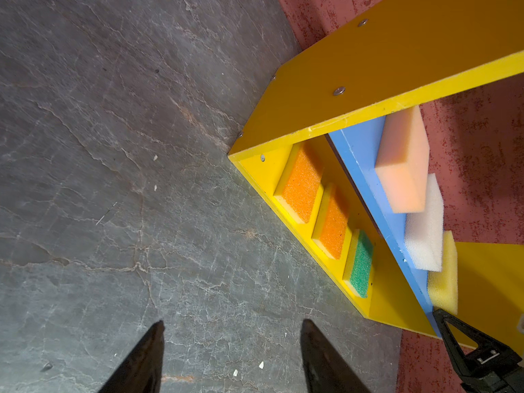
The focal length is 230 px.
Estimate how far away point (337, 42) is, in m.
0.284
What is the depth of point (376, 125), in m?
0.257
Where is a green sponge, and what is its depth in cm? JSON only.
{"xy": [360, 250], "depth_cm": 48.3}
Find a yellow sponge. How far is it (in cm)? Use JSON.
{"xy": [442, 281], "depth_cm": 35.5}
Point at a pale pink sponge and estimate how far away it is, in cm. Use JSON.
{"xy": [403, 152], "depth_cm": 23.1}
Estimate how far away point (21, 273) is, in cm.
16.6
